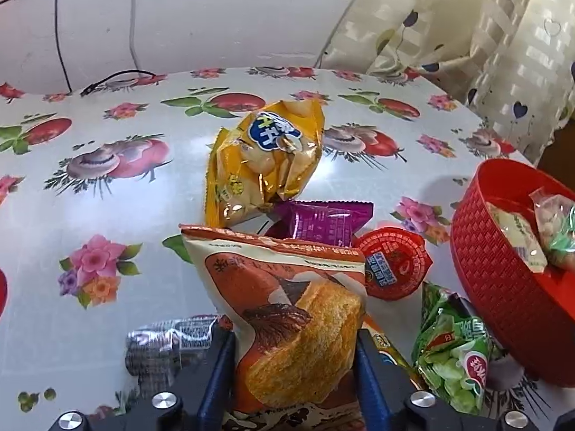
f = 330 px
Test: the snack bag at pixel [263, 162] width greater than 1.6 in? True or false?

True

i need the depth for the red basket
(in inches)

The camera sees the red basket at a depth of 5.9 in.

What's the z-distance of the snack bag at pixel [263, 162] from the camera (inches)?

Seen from the camera, the snack bag at pixel [263, 162] lies at a depth of 8.0 in.

